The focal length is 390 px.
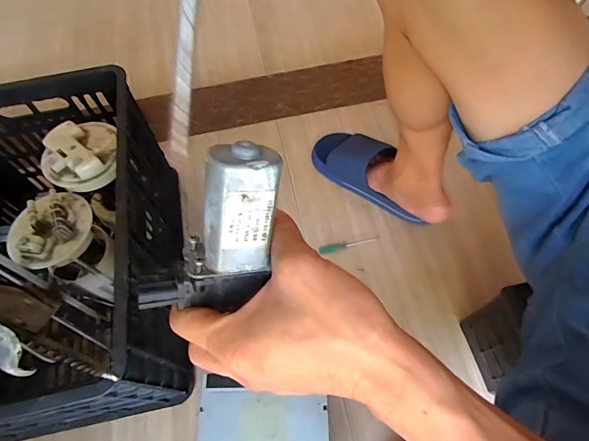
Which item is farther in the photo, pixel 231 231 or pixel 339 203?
pixel 339 203

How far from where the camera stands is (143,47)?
4.117 feet

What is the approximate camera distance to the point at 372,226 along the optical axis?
765 millimetres

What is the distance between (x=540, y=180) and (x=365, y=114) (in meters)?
0.54

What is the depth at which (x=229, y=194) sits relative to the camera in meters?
0.19

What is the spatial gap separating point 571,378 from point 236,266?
30.1 cm

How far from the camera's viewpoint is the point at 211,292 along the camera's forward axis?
8.71 inches

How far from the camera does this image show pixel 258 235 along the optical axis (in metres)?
0.21

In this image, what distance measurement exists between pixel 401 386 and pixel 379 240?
58.3cm

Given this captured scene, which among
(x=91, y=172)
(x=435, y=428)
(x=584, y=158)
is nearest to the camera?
(x=435, y=428)

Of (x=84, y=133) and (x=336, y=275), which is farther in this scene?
(x=84, y=133)

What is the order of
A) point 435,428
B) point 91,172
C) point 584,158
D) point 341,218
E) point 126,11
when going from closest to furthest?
point 435,428
point 584,158
point 91,172
point 341,218
point 126,11

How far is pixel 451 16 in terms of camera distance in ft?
1.18

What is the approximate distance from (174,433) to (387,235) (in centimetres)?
50.4

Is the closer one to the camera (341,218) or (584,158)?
(584,158)

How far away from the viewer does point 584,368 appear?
0.32 meters

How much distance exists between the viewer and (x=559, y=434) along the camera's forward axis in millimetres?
285

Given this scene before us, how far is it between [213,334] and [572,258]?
0.37 m

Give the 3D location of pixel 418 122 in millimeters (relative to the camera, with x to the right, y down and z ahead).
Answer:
(159, -126, 496)

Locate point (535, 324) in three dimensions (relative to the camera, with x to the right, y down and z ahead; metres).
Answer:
(0.257, 0.111, 0.412)

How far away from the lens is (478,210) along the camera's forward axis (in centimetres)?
81.4

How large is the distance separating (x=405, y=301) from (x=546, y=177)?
0.36m

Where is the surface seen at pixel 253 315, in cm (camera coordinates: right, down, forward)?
(-2.2, 5.1, 20.6)
